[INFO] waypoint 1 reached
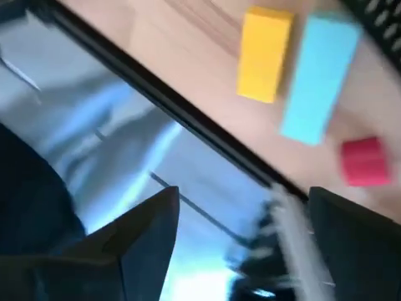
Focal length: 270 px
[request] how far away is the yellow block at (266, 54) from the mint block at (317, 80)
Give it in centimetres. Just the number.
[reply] 3.8
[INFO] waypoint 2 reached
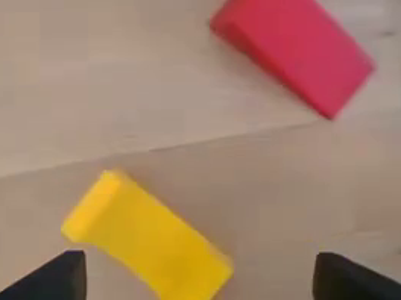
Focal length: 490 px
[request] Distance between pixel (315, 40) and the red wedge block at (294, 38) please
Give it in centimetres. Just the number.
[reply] 0.9
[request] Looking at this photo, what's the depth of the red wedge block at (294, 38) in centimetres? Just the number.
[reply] 18.9
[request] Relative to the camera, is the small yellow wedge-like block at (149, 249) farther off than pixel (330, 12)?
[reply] No.
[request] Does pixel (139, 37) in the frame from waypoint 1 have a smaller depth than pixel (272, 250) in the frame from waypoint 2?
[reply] No.
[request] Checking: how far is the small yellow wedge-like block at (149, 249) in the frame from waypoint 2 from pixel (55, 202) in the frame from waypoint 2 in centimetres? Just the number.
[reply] 5.8
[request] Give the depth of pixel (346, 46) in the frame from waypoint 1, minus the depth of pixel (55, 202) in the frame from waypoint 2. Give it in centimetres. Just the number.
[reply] -5.8
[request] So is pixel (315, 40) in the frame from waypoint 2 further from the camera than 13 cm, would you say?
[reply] Yes.
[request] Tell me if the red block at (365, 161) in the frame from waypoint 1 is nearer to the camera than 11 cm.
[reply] No.
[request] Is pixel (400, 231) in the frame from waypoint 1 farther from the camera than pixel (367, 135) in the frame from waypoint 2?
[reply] No.
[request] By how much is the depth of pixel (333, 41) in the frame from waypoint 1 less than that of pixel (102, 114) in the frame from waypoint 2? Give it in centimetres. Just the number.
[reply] 5.8
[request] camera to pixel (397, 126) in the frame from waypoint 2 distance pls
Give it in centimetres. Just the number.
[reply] 20.1
